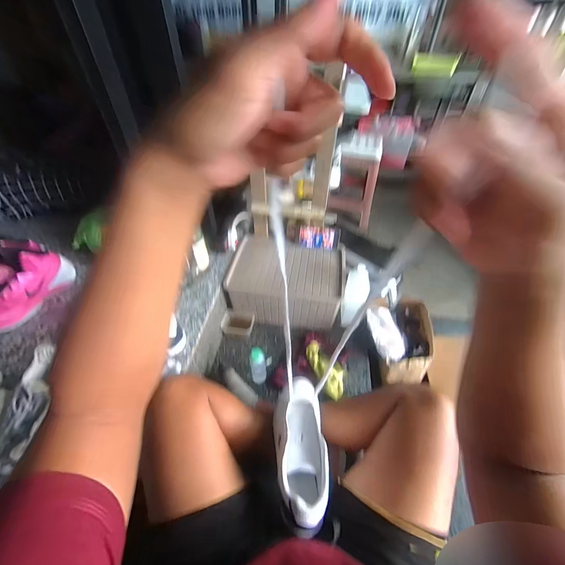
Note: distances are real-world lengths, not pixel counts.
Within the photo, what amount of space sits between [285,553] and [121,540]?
0.887 ft

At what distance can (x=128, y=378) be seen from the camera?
0.245 m

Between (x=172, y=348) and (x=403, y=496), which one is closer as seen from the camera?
(x=403, y=496)

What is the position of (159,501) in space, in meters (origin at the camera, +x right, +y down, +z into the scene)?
(-0.211, 0.375, 0.468)

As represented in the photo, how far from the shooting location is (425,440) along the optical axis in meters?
0.520

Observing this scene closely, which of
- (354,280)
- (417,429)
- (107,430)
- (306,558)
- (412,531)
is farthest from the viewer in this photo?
(354,280)

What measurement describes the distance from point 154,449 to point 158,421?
1.80 inches

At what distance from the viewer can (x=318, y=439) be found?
22.00 inches

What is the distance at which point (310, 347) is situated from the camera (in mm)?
870

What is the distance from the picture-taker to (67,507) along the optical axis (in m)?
0.188

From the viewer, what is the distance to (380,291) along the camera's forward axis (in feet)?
3.367

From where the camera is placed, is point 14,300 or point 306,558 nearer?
point 306,558

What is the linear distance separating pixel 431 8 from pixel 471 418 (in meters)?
2.711

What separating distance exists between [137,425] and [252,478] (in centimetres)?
37.4

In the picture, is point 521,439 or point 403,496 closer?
point 521,439

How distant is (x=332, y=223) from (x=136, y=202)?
3.510 ft

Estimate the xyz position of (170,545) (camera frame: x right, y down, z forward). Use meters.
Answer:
(-0.186, 0.437, 0.452)

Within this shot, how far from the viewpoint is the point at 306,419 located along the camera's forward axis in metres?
0.599

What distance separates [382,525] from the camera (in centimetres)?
48.3

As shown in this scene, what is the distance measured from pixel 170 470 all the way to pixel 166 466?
0.40 inches

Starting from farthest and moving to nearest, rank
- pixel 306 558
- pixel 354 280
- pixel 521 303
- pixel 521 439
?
pixel 354 280
pixel 306 558
pixel 521 439
pixel 521 303

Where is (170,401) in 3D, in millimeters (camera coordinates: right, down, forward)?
(-218, 232, 529)

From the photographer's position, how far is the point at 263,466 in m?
0.544
